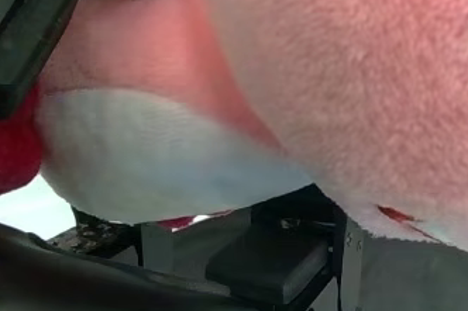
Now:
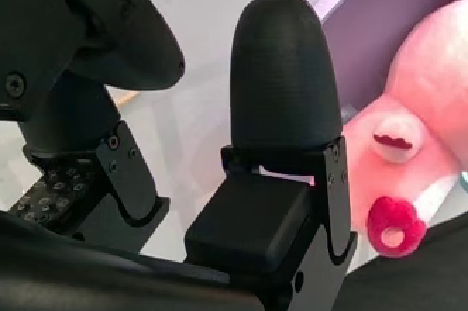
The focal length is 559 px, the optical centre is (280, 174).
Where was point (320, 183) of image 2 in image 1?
moved
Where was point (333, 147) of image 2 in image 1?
moved
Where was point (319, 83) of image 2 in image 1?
moved
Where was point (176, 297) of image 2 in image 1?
on the gripper
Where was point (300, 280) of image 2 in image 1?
on the gripper
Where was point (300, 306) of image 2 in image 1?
on the gripper
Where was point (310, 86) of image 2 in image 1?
moved
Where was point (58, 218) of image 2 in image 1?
on the gripper
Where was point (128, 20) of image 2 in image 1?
on the gripper
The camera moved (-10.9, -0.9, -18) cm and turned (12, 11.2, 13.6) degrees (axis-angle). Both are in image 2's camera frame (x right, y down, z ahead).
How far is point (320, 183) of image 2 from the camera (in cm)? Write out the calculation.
In image 1: it moved, so can't triangulate
Depth by eye ≈ 13.0 cm
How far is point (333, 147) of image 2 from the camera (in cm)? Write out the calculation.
In image 1: it moved, so can't triangulate
Depth by eye ≈ 13.2 cm
